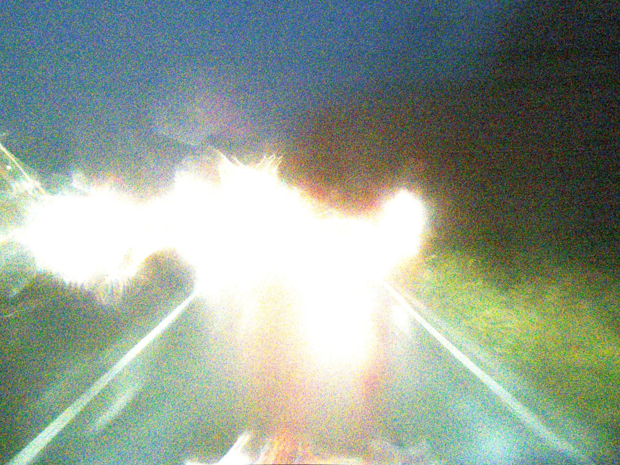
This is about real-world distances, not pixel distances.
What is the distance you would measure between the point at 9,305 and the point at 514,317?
10.0 metres

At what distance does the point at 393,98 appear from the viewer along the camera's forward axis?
3235 centimetres

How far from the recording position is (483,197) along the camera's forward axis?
98.2 ft

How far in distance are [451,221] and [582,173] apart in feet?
47.4

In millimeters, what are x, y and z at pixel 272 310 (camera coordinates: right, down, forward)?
(-955, 1903, 16095)

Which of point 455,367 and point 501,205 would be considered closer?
point 455,367

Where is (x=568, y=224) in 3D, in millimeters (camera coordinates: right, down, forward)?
(7132, -197, 17444)

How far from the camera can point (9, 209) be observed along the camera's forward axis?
35.4m

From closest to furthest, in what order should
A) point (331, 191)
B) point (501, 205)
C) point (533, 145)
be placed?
point (331, 191), point (533, 145), point (501, 205)

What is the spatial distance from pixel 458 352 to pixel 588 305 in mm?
2465

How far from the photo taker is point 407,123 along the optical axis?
106 feet

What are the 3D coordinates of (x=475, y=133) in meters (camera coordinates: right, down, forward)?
(8.86, -5.06, 33.66)

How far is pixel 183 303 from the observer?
1324 centimetres

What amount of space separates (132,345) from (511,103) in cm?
2286

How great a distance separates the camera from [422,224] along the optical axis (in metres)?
32.8

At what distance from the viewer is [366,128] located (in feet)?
108

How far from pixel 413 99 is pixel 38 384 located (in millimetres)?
28404

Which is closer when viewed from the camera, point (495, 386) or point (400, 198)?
point (495, 386)

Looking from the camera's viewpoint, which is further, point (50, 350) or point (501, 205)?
point (501, 205)

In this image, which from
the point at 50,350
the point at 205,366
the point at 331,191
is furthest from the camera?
the point at 331,191

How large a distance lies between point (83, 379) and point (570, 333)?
20.0 feet

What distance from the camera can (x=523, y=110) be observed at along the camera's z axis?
2463 centimetres

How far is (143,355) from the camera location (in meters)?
7.73
